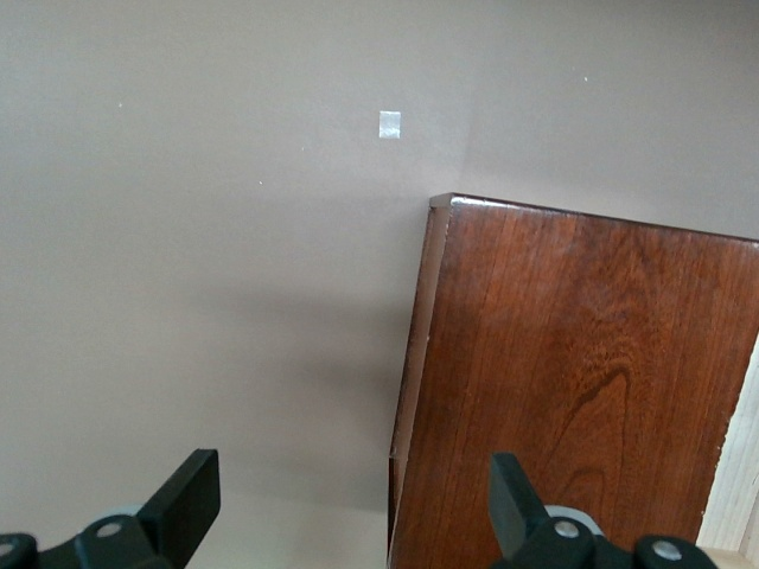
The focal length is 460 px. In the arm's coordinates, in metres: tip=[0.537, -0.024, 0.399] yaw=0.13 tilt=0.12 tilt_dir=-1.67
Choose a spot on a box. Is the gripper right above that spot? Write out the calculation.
Box: at (581, 378)
Spot straight below the gripper: (383, 274)
Gap right in the image ~ 0.162 m
Gap up in the image ~ -0.051 m
Image right, in the arm's axes = (cos(yaw), sin(yaw)) = (cos(0.13), sin(0.13)) = (0.992, 0.130)
Image up, in the arm's axes = (-sin(yaw), cos(yaw)) = (-0.130, 0.992)
Move = gap right * image right + gap up * image up = 0.162 * (0.992, 0.130) + (-0.051) * (-0.130, 0.992) = (0.167, -0.030) m
Goal = tip + move = (0.537, -0.024) + (0.167, -0.030) = (0.704, -0.054) m
Length of the move = sqrt(0.167**2 + (-0.030)**2) = 0.170 m
Lined up (within 0.02 m)? 0.170 >= 0.02, so no
